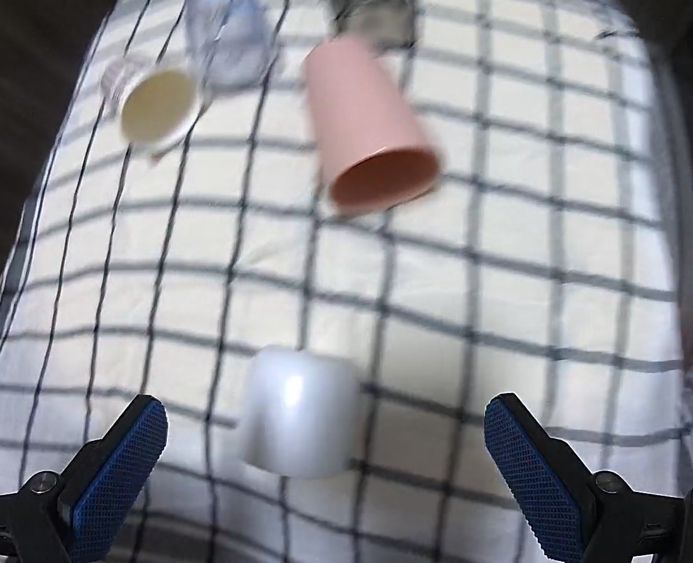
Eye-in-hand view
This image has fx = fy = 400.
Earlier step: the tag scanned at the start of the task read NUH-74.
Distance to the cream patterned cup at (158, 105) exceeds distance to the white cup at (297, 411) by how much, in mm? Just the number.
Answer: 72
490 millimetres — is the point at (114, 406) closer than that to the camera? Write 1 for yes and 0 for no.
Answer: 1
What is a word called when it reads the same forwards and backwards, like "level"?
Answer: A word that reads the same in both directions is called a palindrome.
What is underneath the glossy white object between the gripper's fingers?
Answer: A checked cloth
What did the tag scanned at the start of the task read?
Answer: NUH-74
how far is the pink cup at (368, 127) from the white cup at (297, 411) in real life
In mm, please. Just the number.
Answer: 153
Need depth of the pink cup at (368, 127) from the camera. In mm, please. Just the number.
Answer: 203
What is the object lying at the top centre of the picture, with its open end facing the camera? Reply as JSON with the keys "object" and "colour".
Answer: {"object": "cup", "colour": "pink"}
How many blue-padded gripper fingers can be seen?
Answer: Two
